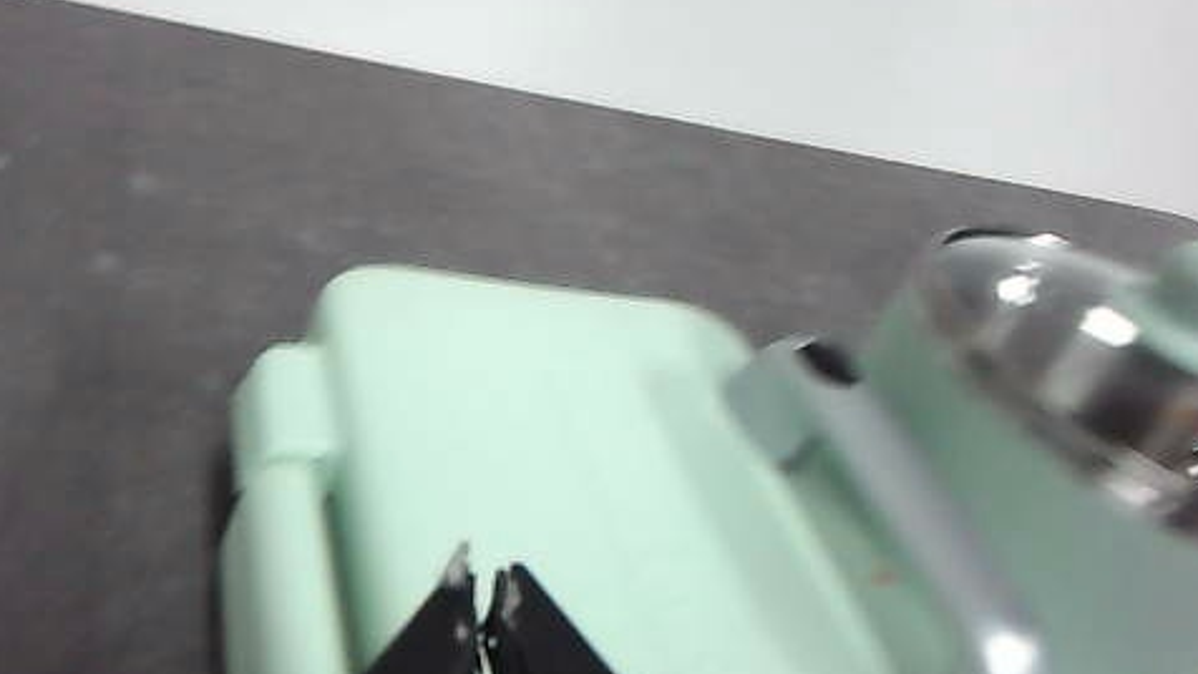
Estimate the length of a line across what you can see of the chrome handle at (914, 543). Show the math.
True size ≈ 3.9 cm
Edges: (848, 582), (966, 514)
Apparent size = √((966 - 848)² + (582 - 514)²) = 136 px
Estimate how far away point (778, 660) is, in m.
0.30
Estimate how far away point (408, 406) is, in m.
0.34
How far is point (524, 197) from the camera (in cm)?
66.0
